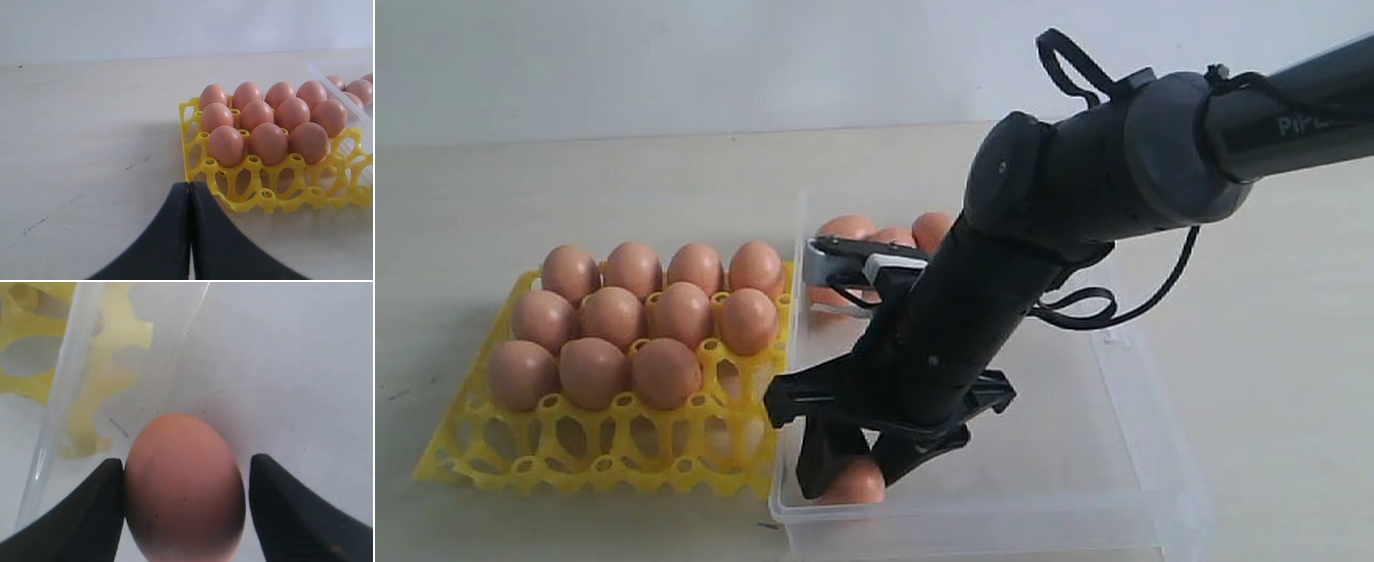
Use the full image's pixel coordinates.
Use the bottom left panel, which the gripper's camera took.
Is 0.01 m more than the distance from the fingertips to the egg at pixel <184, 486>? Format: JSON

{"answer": false}

